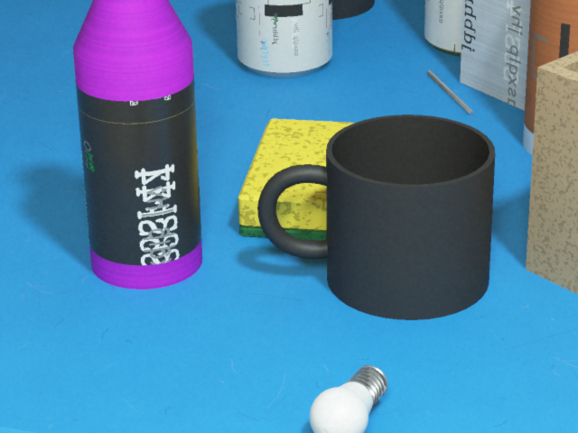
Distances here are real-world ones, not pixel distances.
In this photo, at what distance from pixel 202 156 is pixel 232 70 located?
140mm

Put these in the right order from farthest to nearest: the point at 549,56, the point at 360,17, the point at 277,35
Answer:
the point at 360,17 > the point at 277,35 > the point at 549,56

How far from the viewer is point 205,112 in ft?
3.556

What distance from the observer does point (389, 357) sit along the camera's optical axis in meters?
0.813

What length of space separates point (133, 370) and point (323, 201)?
0.165 metres

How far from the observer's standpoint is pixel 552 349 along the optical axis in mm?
818

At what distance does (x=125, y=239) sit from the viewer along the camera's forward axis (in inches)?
34.01

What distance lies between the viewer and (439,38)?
1163 mm

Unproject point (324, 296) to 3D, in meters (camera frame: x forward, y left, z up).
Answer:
(0.868, -0.019, -0.043)

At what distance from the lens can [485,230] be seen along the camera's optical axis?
33.28 inches

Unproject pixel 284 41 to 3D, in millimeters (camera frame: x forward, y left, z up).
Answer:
(1116, 3, 120)

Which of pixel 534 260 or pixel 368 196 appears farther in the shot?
pixel 534 260

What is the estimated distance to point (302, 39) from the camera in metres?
1.118

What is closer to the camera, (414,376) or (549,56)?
(414,376)

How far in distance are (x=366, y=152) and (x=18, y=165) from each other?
248mm

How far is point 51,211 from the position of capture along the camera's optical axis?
0.960 m

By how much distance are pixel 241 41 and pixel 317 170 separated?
30.6 centimetres
